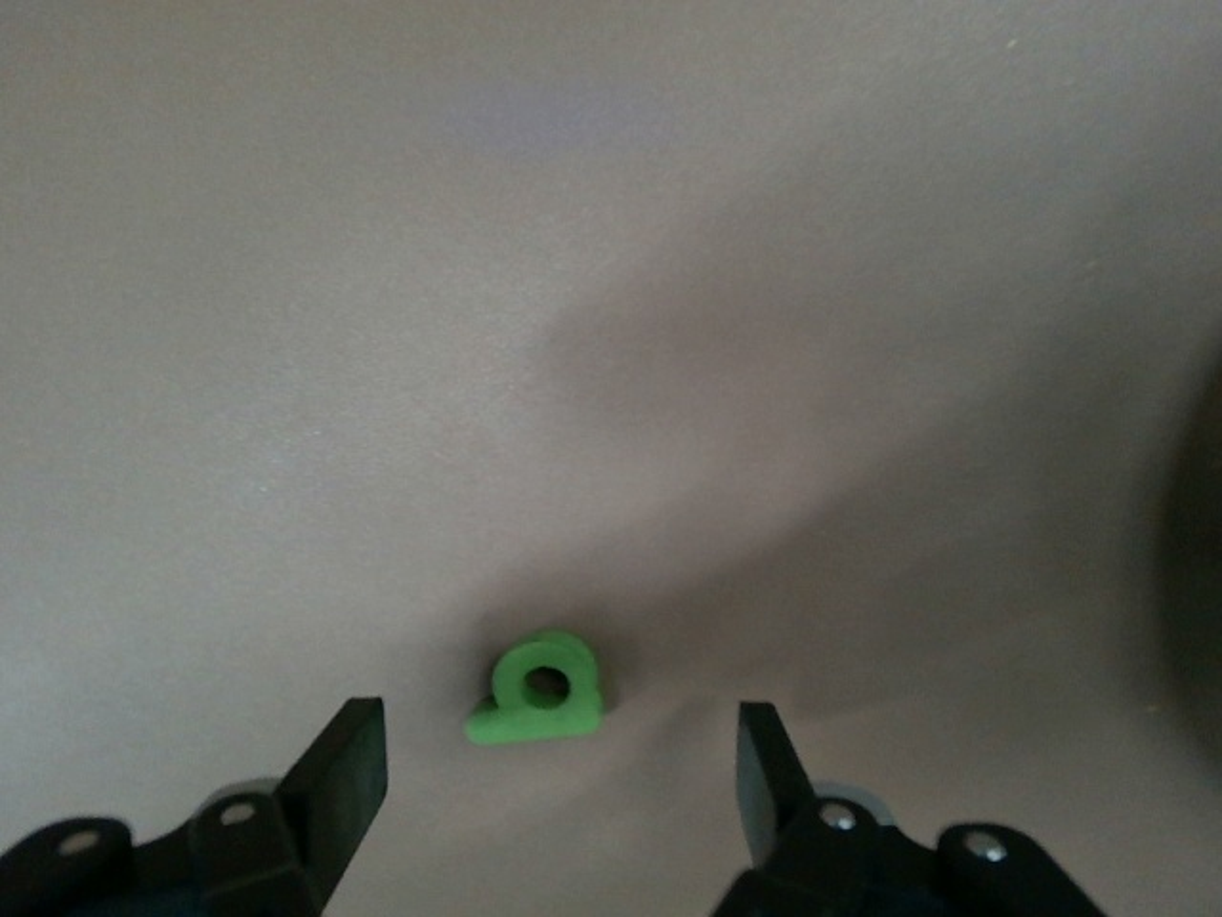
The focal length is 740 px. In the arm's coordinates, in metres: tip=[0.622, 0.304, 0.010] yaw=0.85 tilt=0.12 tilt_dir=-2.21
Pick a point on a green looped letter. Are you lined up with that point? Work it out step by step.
Green looped letter: pixel (539, 694)
Spot straight below the gripper: (572, 715)
Offset right in the image ≈ -0.009 m
Offset up in the image ≈ 0.003 m
Image right, in the arm's axes = (cos(yaw), sin(yaw)) = (cos(0.85), sin(0.85)) = (0.660, 0.751)
Image up, in the arm's axes = (-sin(yaw), cos(yaw)) = (-0.751, 0.660)
Move = offset right × image right + offset up × image up = -0.009 × (0.660, 0.751) + 0.003 × (-0.751, 0.660) = (-0.008, -0.005) m
New position = tip + move = (0.622, 0.304) + (-0.008, -0.005) = (0.614, 0.299) m
Distance to move = √((-0.008)² + (-0.005)²) = 0.009 m
Lined up (within 0.02 m)? 0.009 < 0.02, so yes
